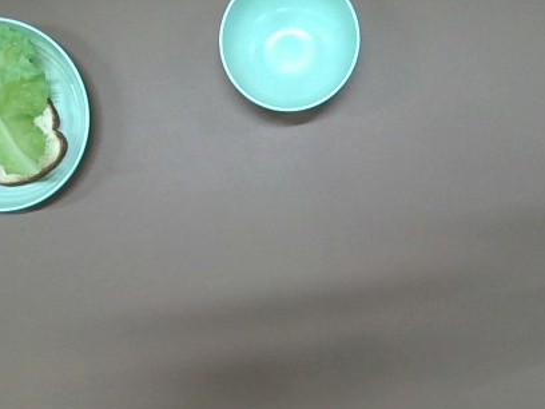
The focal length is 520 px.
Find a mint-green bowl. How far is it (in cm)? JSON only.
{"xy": [289, 27], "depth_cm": 52.9}
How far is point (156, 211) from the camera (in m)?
0.562
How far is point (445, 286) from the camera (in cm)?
56.3
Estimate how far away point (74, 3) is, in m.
0.544
